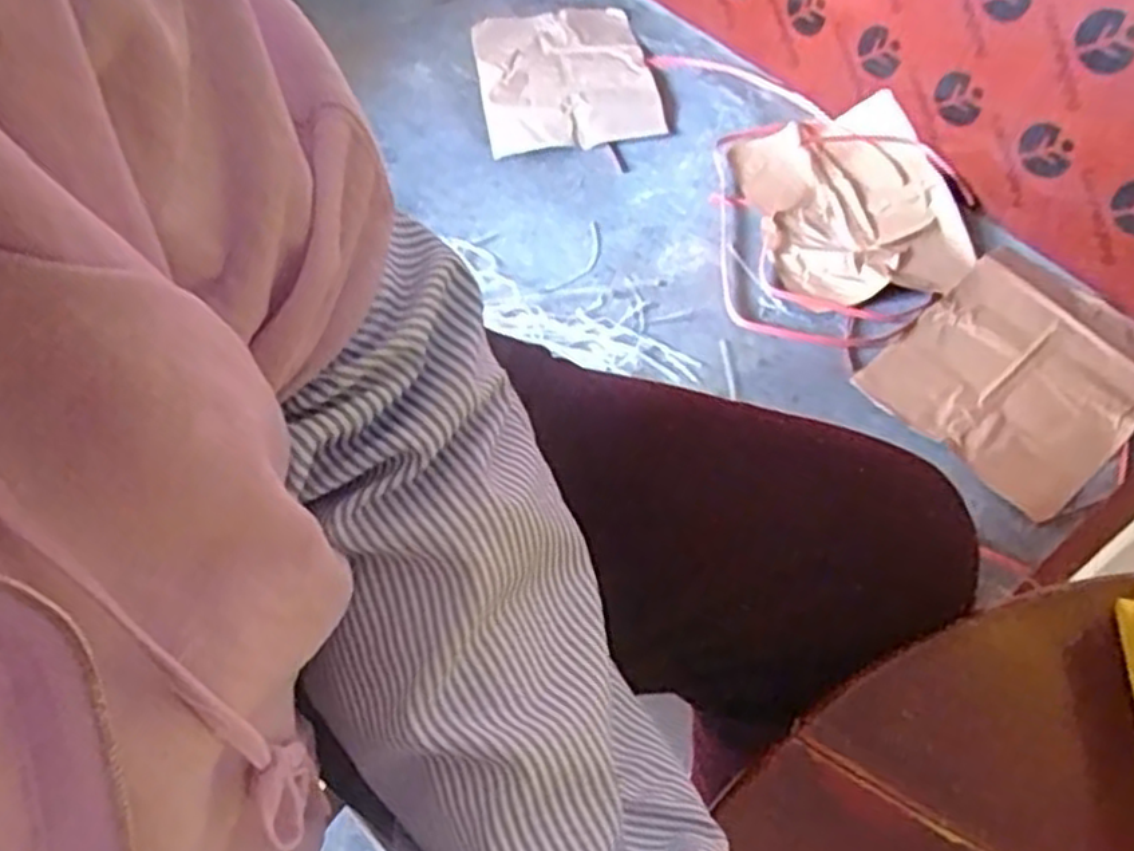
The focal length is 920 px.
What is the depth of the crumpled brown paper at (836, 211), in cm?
127.5
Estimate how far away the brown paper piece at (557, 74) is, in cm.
146.3
